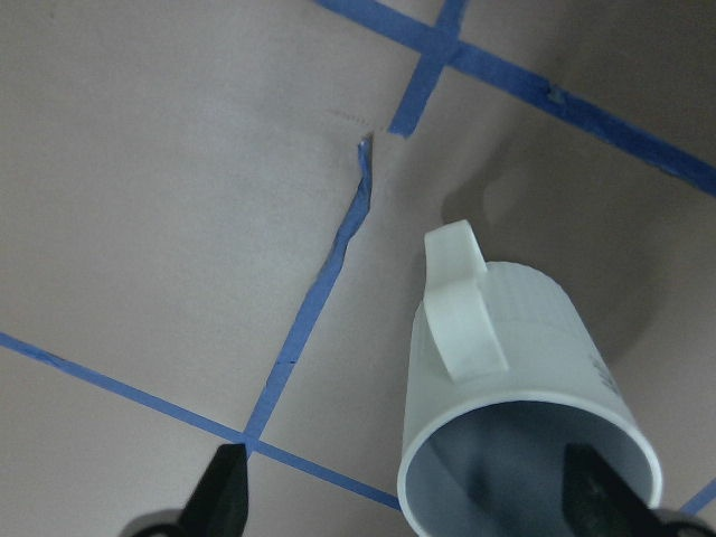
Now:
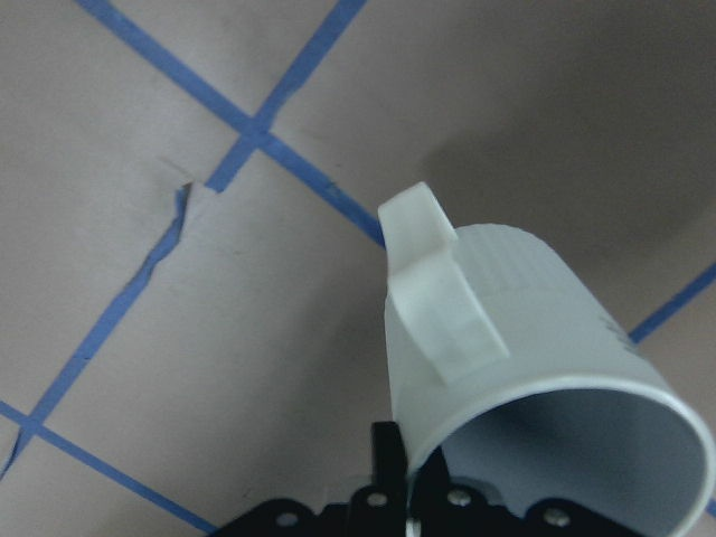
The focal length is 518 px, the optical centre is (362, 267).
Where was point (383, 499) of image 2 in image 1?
on the gripper
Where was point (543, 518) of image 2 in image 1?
on the gripper
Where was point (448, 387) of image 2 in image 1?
moved
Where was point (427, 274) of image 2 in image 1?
moved
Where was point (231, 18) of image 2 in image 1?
out of view
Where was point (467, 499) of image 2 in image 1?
on the gripper
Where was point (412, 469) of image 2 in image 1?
on the gripper
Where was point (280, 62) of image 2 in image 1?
out of view
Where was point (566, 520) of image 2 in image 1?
on the gripper
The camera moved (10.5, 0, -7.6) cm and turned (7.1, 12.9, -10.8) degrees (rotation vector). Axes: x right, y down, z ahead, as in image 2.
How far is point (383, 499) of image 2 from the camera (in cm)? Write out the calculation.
In image 1: it moves with the camera, so can't triangulate
Depth ≈ 11.2 cm
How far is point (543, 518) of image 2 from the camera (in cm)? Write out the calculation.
In image 1: it moves with the camera, so can't triangulate
Depth ≈ 10.5 cm
